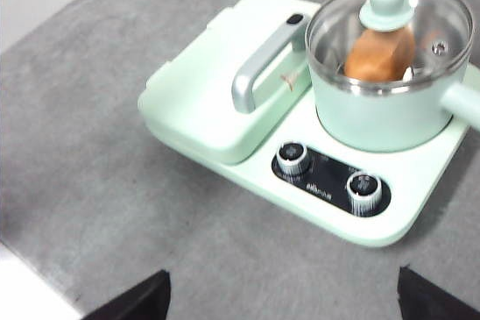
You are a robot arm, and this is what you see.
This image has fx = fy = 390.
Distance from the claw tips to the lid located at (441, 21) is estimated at 34.4 cm.
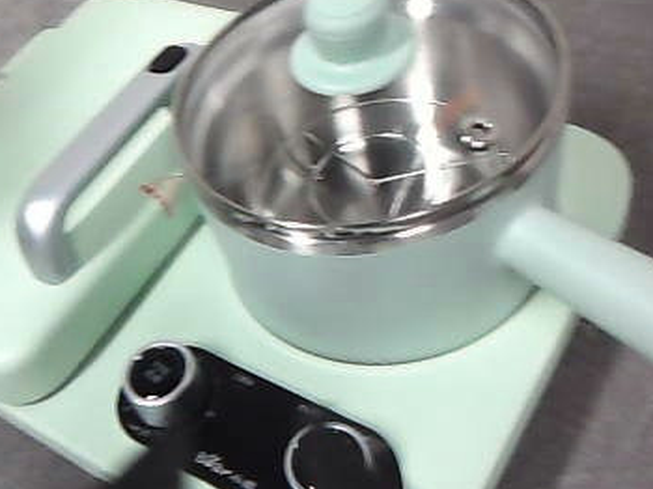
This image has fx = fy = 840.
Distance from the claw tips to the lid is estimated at 22.0 cm.
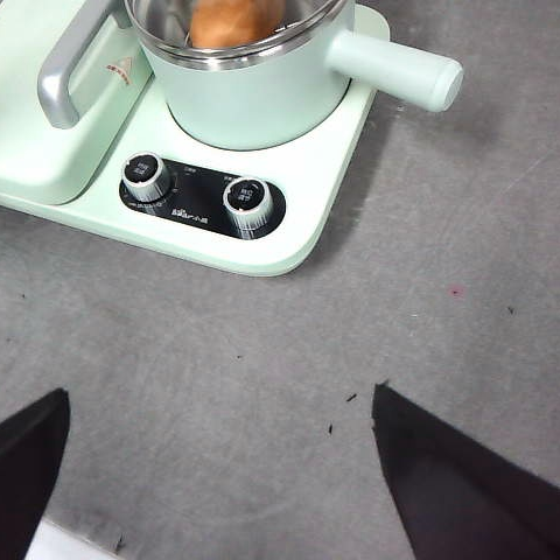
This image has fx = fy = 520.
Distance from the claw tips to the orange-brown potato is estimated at 30.7 cm.
